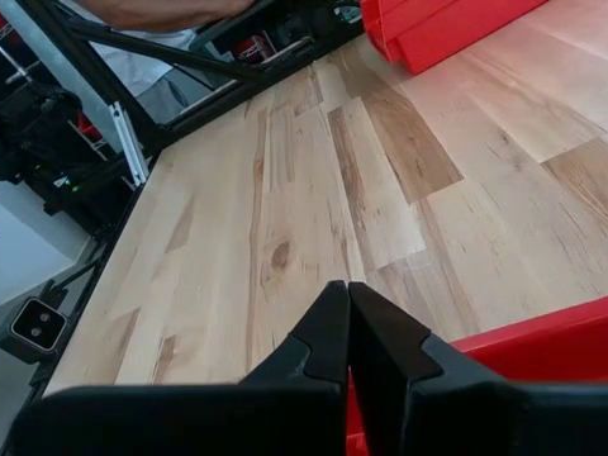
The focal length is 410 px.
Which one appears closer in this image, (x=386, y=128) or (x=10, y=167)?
(x=386, y=128)

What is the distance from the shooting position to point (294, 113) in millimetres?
553

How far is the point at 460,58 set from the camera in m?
0.422

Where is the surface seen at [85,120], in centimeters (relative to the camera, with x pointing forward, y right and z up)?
(77.3, -40.5, 19.9)

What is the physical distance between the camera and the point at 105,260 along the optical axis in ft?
1.735

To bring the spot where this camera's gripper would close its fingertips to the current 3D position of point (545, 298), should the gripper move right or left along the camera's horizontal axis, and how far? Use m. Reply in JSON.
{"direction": "right", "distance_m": 0.104}

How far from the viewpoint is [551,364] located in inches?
3.56

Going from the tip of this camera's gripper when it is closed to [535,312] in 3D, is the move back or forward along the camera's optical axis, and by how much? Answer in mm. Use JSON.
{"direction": "forward", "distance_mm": 86}

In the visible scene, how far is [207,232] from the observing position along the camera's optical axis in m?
0.436

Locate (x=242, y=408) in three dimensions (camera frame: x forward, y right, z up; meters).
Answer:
(0.034, -0.005, -0.015)

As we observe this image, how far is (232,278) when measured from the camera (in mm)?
350

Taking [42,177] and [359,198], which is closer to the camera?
[359,198]

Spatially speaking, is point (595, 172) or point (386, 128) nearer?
point (595, 172)

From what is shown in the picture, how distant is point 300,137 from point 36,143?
532 millimetres

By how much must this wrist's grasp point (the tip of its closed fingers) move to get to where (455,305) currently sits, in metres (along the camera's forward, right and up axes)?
(0.111, 0.068, -0.023)

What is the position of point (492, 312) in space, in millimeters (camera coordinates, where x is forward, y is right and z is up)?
(206, 96, -43)

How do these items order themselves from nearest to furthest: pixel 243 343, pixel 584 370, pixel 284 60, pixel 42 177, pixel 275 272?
pixel 584 370 → pixel 243 343 → pixel 275 272 → pixel 284 60 → pixel 42 177

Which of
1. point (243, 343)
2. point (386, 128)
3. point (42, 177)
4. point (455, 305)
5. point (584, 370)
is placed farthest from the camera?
point (42, 177)

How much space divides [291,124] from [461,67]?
0.699 ft

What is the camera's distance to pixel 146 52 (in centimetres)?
67.1

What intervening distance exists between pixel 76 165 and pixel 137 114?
0.605ft

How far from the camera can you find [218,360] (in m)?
0.286

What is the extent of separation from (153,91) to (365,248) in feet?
1.980

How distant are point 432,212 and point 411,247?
0.033 meters

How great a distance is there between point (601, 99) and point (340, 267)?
8.41 inches

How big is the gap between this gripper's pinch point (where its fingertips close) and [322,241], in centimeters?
21.4

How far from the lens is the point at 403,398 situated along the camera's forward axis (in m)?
0.061
